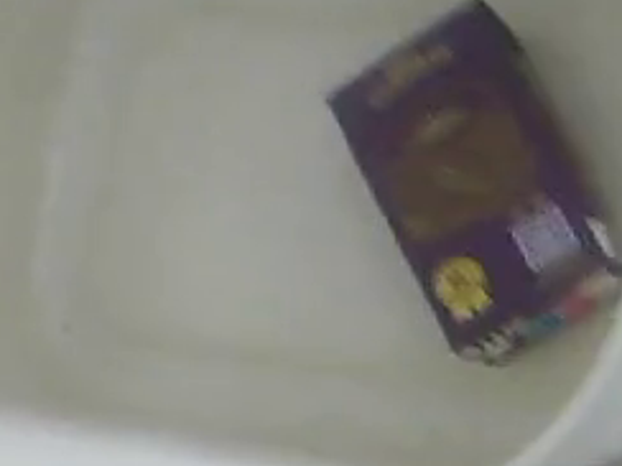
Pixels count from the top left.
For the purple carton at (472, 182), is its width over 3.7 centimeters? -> yes
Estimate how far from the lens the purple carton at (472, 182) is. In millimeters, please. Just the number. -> 324
